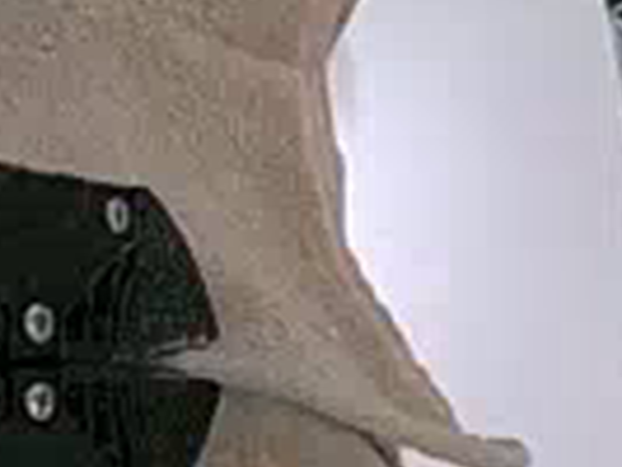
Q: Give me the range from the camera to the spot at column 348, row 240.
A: Maybe 39.5 cm.
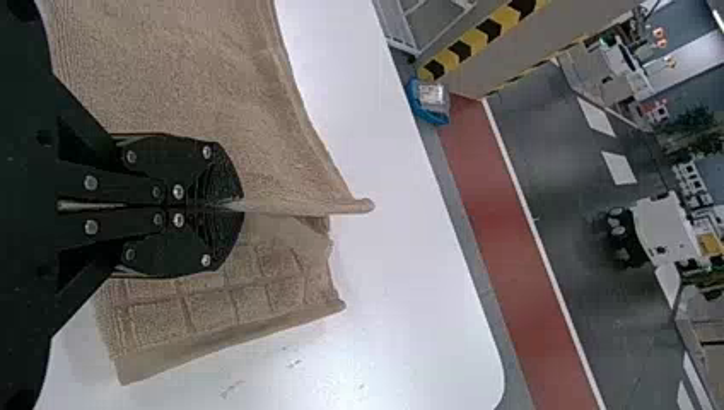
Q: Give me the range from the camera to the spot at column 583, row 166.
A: Maybe 459.8 cm.
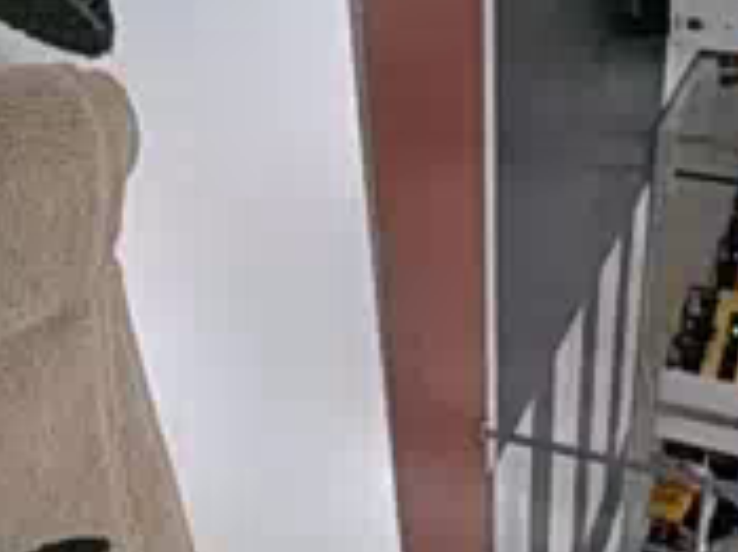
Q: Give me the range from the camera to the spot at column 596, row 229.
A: Maybe 507.5 cm.
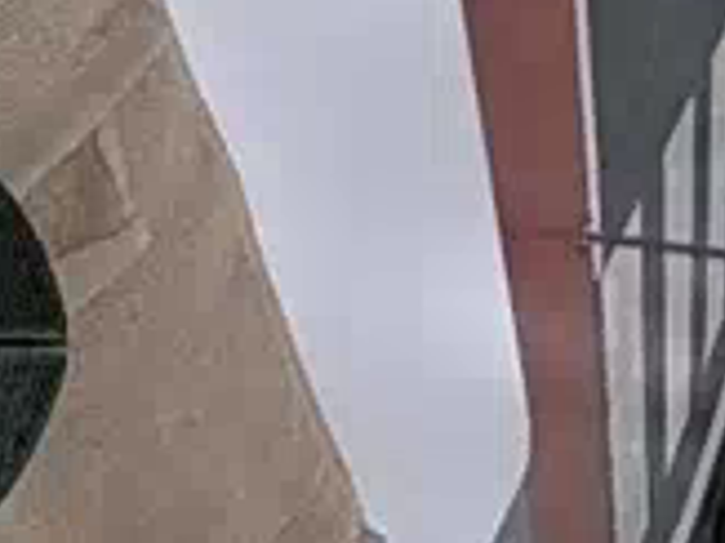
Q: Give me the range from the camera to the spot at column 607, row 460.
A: Maybe 443.6 cm.
